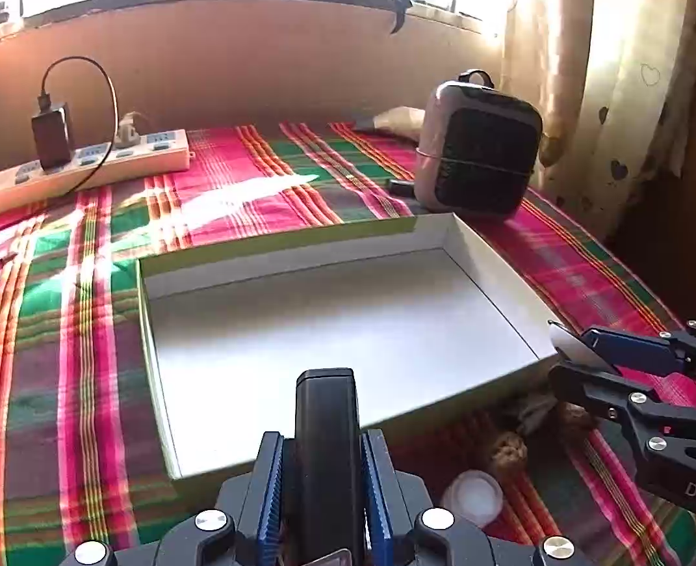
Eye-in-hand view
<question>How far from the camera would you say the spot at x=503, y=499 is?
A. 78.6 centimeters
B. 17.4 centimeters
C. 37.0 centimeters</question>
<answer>B</answer>
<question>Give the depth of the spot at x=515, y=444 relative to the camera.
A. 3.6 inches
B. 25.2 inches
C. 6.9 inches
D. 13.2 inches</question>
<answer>C</answer>
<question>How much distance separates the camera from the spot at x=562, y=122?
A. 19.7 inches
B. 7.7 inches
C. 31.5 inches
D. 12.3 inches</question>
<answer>A</answer>
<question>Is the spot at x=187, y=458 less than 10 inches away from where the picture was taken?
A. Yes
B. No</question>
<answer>A</answer>
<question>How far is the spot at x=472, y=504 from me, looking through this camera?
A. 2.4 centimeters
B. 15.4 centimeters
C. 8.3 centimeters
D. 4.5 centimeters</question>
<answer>B</answer>
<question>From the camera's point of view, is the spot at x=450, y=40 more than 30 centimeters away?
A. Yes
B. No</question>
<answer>A</answer>
